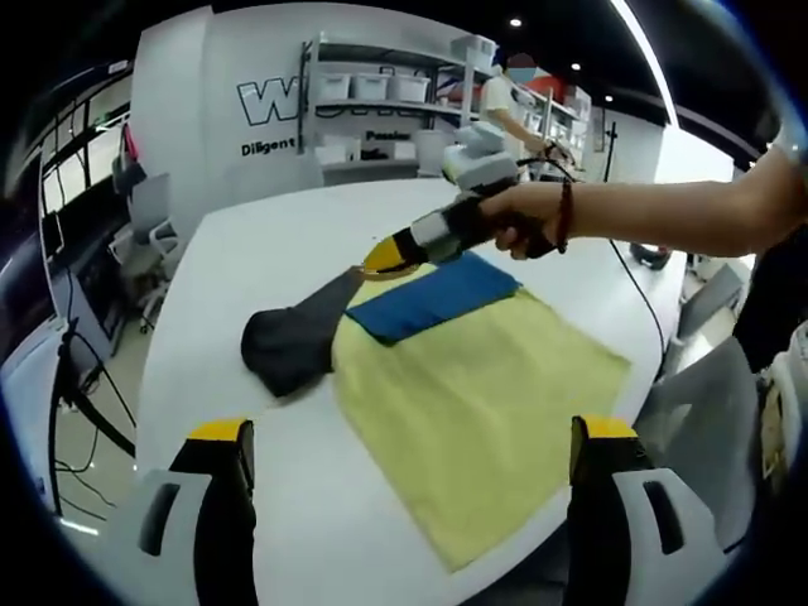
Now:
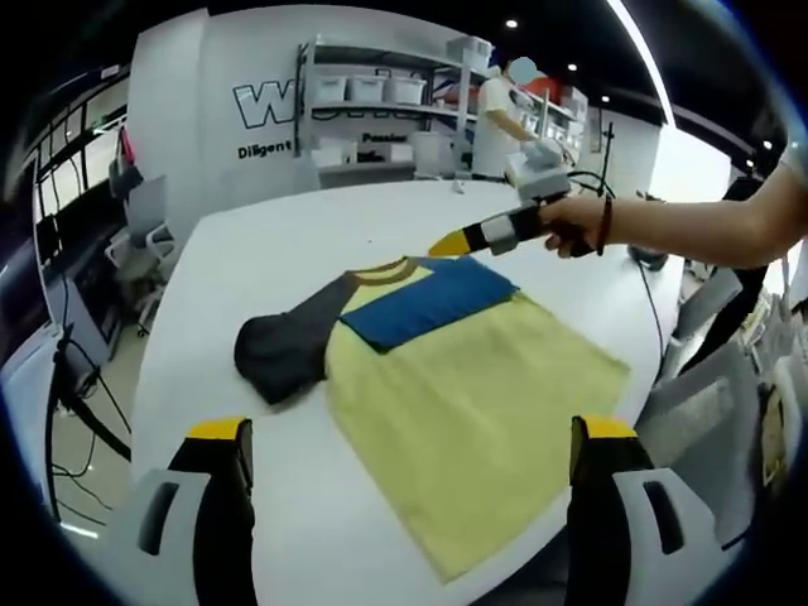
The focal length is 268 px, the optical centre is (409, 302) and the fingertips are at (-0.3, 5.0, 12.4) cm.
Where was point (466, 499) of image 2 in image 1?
[471, 490]
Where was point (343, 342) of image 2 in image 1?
[349, 335]
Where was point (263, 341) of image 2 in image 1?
[270, 335]
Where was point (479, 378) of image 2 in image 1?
[483, 371]
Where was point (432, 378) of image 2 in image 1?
[437, 371]
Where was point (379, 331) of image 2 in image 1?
[384, 325]
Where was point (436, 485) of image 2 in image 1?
[442, 476]
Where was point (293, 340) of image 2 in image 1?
[300, 334]
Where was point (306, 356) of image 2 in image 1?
[313, 349]
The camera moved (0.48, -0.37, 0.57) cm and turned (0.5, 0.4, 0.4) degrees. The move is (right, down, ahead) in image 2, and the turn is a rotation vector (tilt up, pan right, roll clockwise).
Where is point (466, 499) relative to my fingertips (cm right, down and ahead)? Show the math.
Same point in image 1: (471, 490)
Lens distortion: too large to triangulate
Depth by eye ≈ 18.2 cm
Right of the camera ≈ 4.9 cm
Down from the camera ≈ 17.0 cm
From the fingertips = (right, down, depth) - fingertips = (4.9, 17.0, 18.2) - (-0.3, 5.0, 12.4) = (5.2, 12.0, 5.8) cm
Between the fingers? no
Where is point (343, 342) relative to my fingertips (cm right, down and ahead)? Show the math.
Same point in image 1: (349, 335)
Lens distortion: small
Without the rotation = (349, 335) rotated by (-0.5, -0.4, -0.4) degrees = (347, 338)
Disparity in x = 347 - 343 = 4 px, too small to triangulate
Depth by eye ≈ 32.0 cm
Right of the camera ≈ -8.1 cm
Down from the camera ≈ 4.9 cm
From the fingertips = (right, down, depth) - fingertips = (-8.1, 4.9, 32.0) - (-0.3, 5.0, 12.4) = (-7.8, -0.1, 19.6) cm
Between the fingers? no
